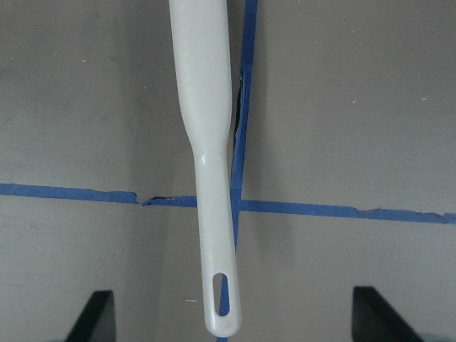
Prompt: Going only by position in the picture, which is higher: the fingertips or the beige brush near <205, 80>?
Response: the beige brush near <205, 80>

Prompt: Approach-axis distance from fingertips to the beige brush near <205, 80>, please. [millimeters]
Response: approximately 118 mm

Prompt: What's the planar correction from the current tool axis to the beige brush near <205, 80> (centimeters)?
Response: left 1.1 cm; up 10.0 cm

